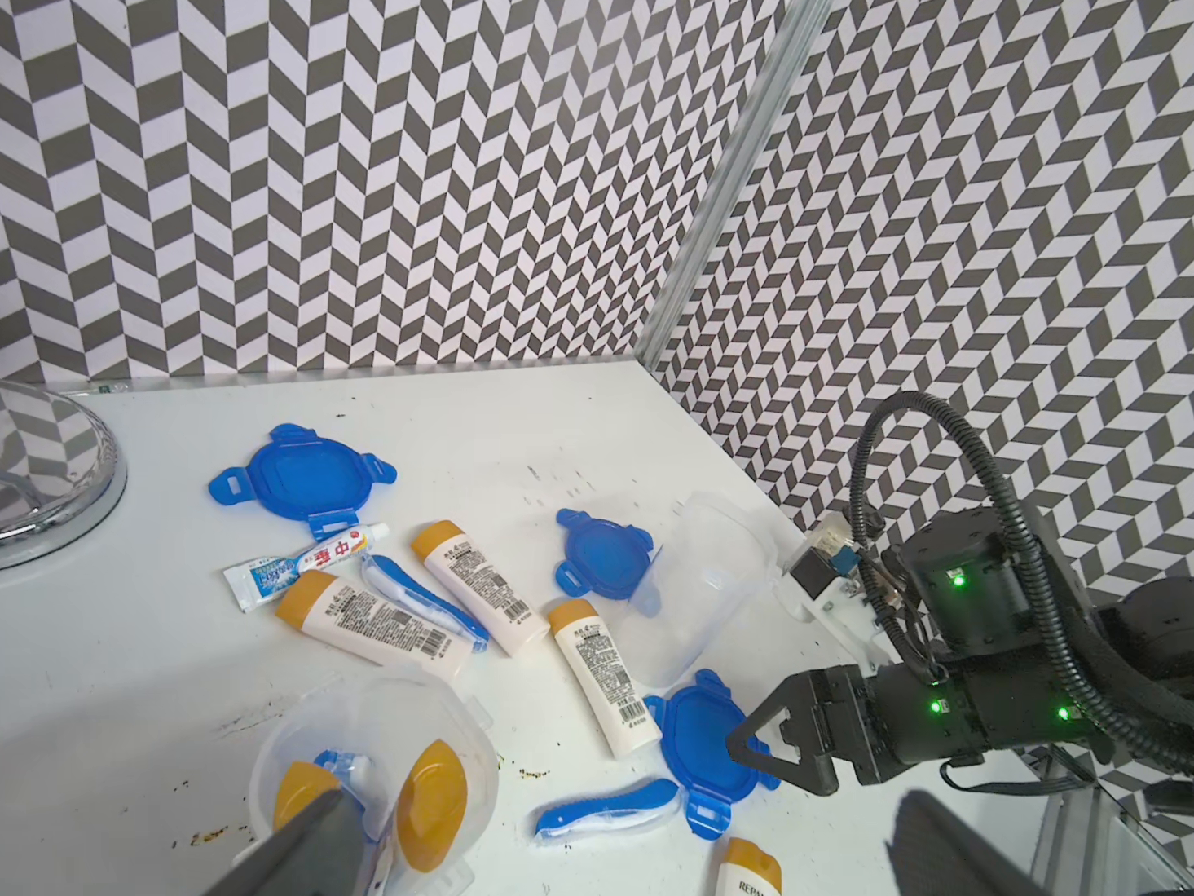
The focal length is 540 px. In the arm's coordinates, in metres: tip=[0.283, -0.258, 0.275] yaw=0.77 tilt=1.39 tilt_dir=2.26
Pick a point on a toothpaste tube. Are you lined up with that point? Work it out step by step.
Toothpaste tube: pixel (256, 579)
Spot straight below the gripper: below the picture
Offset right in the picture ≈ -0.147 m
Offset up in the picture ≈ 0.206 m
Picture right, in the arm's axes = (cos(yaw), sin(yaw)) = (cos(0.77), sin(0.77)) = (0.718, 0.696)
Picture up, in the arm's axes = (-sin(yaw), cos(yaw)) = (-0.696, 0.718)
Move = offset right × picture right + offset up × picture up = -0.147 × (0.718, 0.696) + 0.206 × (-0.696, 0.718) = (-0.249, 0.046) m
Target = tip + move = (0.283, -0.258) + (-0.249, 0.046) = (0.034, -0.212) m
Length of the move = √((-0.249)² + 0.046²) = 0.253 m
Lined up (within 0.02 m)? 0.253 ≥ 0.02, so no
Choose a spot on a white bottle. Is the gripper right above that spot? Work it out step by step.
White bottle: pixel (582, 637)
Spot straight below the gripper: below the picture
Offset right in the picture ≈ 0.080 m
Offset up in the picture ≈ 0.223 m
Picture right, in the arm's axes = (cos(yaw), sin(yaw)) = (cos(0.77), sin(0.77)) = (0.718, 0.696)
Picture up, in the arm's axes = (-sin(yaw), cos(yaw)) = (-0.696, 0.718)
Move = offset right × picture right + offset up × picture up = 0.080 × (0.718, 0.696) + 0.223 × (-0.696, 0.718) = (-0.098, 0.216) m
Target = tip + move = (0.283, -0.258) + (-0.098, 0.216) = (0.185, -0.042) m
Length of the move = √((-0.098)² + 0.216²) = 0.237 m
Lined up (within 0.02 m)? 0.237 ≥ 0.02, so no
